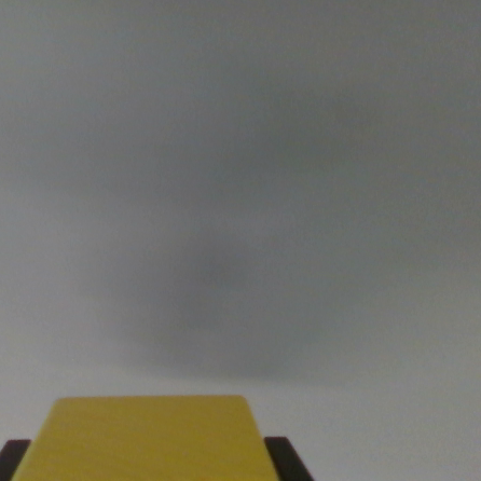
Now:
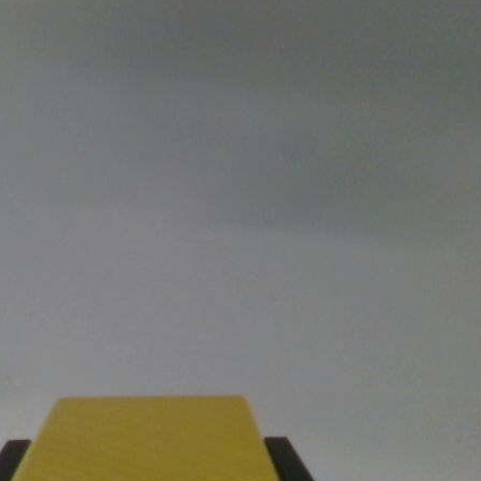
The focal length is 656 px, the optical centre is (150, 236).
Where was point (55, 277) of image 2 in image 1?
[14, 294]
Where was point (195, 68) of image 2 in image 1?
out of view
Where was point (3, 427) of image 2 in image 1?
out of view
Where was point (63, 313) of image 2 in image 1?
[25, 344]
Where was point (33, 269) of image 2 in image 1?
out of view
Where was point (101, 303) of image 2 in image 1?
[80, 330]
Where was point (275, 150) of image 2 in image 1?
[329, 112]
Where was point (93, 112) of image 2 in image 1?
[67, 57]
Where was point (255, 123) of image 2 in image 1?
[300, 73]
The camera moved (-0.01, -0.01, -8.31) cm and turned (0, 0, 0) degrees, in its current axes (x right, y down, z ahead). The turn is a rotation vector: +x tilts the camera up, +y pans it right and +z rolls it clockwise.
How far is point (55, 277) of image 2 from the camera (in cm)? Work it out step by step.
Match in image 1: (14, 294)
Lens distortion: small
Without the rotation = (14, 294) rotated by (0, 0, 0) degrees = (14, 294)
Parallax in x = 14 - 55 = -41 px
Pixels from centre = 14 - 150 = -136 px
Depth = (focal length * move right - pixels from centre * move ahead) / parallax = (656 * (-0.01) - (-136) * (-8.31)) / (-41) = (-6.56 - 1130.16) / (-41) = -1136.72 / (-41) = 27.7 cm
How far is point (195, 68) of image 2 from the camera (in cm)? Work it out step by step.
Match in image 1: out of view, so can't triangulate
Depth by eye: about 27.3 cm
